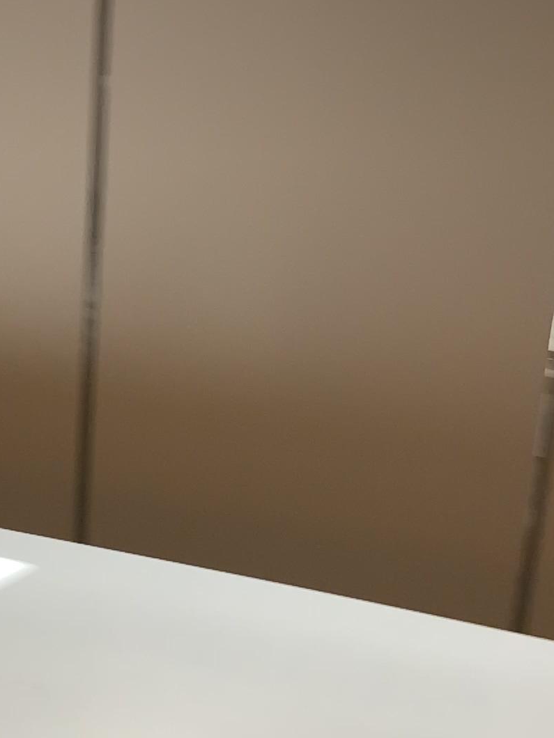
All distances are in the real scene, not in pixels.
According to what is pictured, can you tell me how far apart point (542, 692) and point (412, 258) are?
4.30ft

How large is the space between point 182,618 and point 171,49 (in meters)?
1.56

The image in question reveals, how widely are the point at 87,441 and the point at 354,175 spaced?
104 cm

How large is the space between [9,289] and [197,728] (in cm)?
180

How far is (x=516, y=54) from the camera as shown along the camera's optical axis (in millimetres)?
2633

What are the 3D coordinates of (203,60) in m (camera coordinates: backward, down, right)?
(-2.81, -0.78, -0.19)

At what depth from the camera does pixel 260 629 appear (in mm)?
1848

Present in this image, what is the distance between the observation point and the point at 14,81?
2.93 meters

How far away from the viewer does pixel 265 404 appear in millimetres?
2952

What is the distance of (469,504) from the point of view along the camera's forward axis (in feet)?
9.45

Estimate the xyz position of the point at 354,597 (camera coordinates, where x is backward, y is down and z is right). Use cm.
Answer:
(-296, 61, 20)

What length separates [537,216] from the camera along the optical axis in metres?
2.69

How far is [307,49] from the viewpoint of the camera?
108 inches

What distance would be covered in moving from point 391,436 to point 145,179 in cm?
92

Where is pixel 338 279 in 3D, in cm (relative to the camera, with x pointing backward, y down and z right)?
(-284, -23, 16)

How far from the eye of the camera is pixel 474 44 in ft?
8.70

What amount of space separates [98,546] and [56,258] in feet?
2.68

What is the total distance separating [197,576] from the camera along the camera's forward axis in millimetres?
2046
